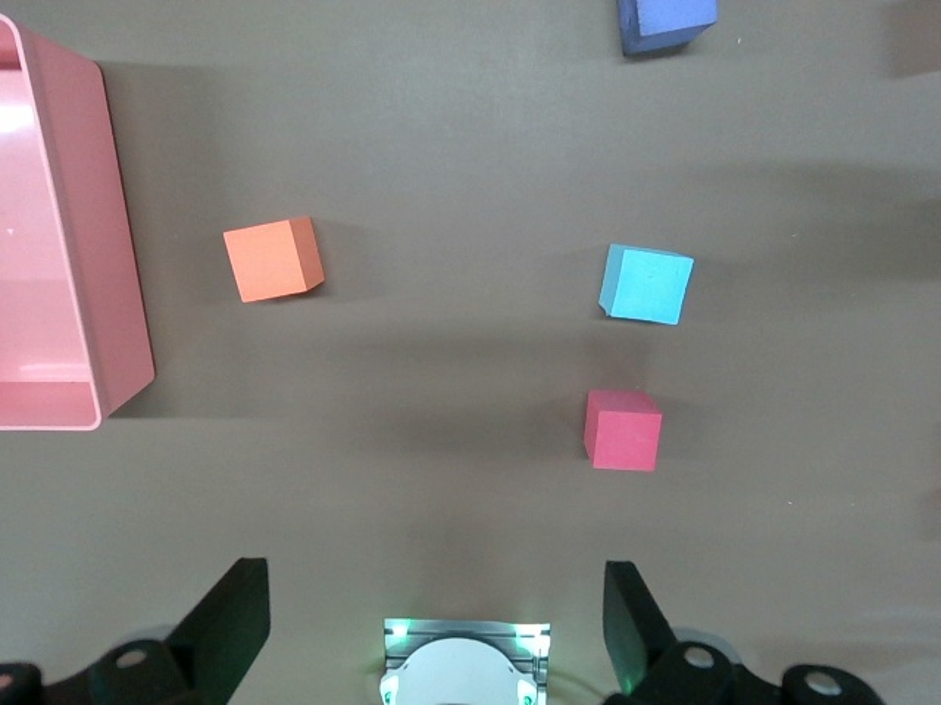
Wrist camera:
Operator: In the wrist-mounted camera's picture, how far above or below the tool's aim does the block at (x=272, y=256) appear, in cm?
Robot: 12.1 centimetres up
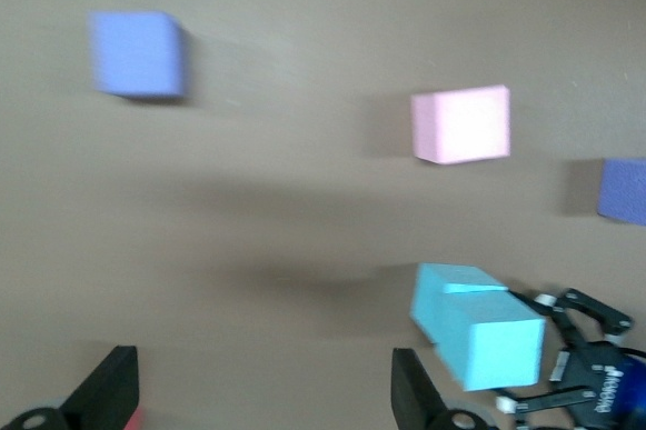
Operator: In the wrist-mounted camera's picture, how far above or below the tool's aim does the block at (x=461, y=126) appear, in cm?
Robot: 10.3 centimetres up
